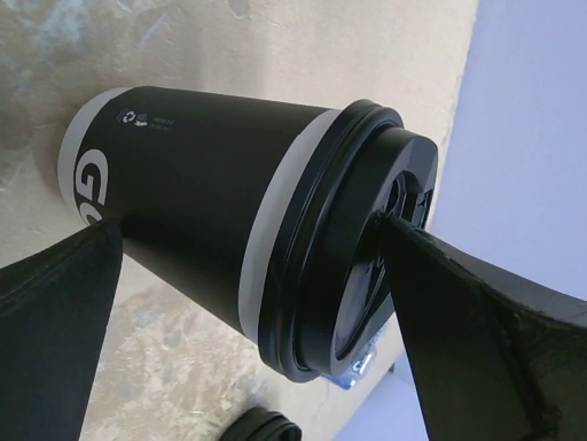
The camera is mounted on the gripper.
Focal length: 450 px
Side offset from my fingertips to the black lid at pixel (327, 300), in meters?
For the black lid at pixel (327, 300): 0.018m right.

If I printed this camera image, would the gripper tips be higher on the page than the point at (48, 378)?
Yes.

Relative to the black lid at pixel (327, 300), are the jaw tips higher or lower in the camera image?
The jaw tips are higher in the camera image.

